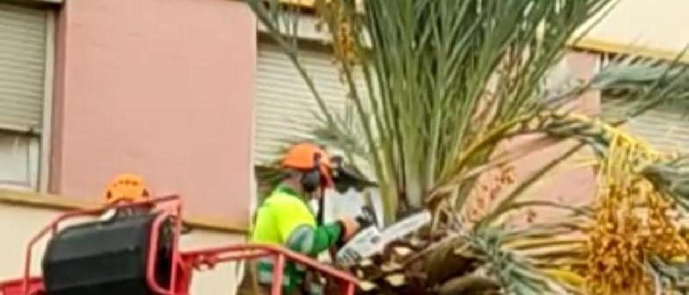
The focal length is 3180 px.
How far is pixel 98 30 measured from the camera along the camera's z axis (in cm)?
1972

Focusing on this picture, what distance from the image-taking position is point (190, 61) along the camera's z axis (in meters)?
20.0

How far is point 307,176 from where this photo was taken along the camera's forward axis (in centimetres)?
1659

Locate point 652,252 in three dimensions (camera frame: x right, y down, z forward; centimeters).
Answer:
(146, 50, 1511)

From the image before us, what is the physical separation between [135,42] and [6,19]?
813 mm

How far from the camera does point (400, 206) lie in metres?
16.5

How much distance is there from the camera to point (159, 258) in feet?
48.3

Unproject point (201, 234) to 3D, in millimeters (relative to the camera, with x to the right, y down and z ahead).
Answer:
(-882, 534, 19547)

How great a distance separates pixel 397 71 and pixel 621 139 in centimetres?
147

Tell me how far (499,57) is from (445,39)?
30cm

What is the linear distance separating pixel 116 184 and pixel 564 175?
4869mm

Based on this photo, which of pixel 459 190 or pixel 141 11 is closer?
pixel 459 190

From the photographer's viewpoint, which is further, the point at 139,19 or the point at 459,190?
the point at 139,19

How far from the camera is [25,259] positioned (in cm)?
1794

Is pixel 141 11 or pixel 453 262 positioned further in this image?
pixel 141 11

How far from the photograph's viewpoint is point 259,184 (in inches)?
792

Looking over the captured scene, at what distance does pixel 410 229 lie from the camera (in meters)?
16.2

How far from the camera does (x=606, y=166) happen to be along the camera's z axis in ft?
50.8

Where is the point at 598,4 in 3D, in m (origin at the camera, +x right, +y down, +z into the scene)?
(1.32, -0.75, 16.58)

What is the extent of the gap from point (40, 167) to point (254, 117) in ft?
4.72

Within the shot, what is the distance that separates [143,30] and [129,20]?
11 cm
